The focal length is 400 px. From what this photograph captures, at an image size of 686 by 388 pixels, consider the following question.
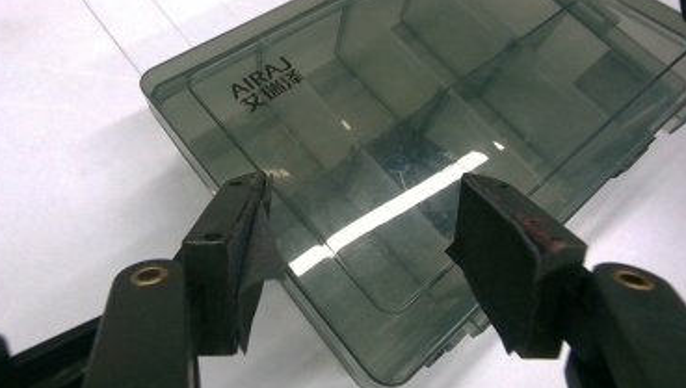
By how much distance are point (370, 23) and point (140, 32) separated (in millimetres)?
121

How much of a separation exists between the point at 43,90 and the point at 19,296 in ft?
0.317

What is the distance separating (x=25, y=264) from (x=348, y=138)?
136mm

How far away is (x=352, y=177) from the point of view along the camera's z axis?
14.5 cm

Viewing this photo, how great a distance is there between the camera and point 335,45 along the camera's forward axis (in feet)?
0.676

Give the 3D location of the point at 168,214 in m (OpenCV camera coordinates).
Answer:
(-0.075, 0.009, 0.170)

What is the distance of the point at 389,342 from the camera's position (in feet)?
0.347

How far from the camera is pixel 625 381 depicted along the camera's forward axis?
5.5 centimetres

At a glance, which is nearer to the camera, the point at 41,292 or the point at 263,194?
the point at 263,194

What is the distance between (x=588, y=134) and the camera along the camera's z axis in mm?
183

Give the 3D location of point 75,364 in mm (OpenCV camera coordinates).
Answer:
(-41, 27, 61)

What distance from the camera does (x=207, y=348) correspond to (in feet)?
0.242

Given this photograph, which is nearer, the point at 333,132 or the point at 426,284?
the point at 426,284

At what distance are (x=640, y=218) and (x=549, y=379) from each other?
3.85 inches

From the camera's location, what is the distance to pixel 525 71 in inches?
7.45

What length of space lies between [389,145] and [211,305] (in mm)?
112

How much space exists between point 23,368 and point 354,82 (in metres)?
0.183

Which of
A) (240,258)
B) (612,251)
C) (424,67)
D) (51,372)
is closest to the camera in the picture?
(51,372)

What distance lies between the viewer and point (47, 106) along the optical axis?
0.180 metres

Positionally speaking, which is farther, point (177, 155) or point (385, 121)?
point (385, 121)

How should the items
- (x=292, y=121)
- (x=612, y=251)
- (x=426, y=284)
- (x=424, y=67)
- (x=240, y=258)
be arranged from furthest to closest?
(x=612, y=251)
(x=424, y=67)
(x=292, y=121)
(x=426, y=284)
(x=240, y=258)

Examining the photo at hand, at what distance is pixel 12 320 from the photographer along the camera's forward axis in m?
0.145

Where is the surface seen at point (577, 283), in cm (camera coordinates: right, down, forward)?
(4.1, 1.6, 7.3)
